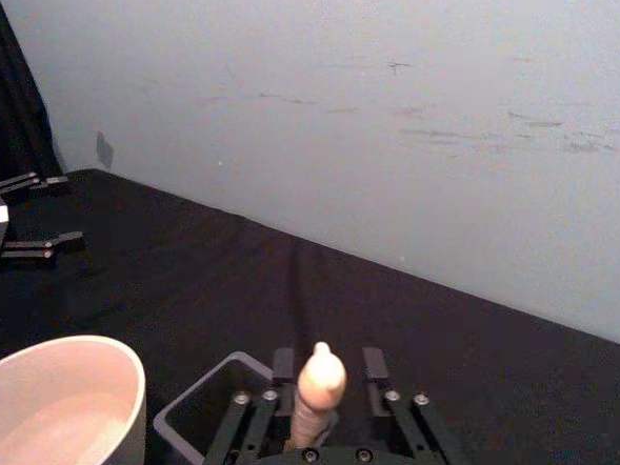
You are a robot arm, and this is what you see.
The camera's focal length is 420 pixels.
<question>Estimate how far from the lens the stirring spoon @ 321,383 is. Give it in cm. Leave out the unit.</question>
<answer>13.7</answer>
<question>Estimate how far from the lens the point at 599,386 is. Give it in cm. Leave out the unit.</question>
<answer>31.8</answer>
<question>Estimate how far from the lens the point at 179,107 is. Give it in cm. Leave out the unit.</question>
<answer>59.3</answer>
